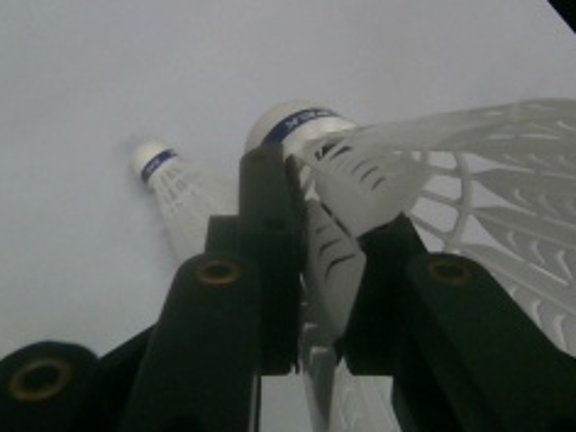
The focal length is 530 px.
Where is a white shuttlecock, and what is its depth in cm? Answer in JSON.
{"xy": [196, 196], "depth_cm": 28.3}
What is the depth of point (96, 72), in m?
0.336
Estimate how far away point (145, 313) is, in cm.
29.6
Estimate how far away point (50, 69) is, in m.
0.326
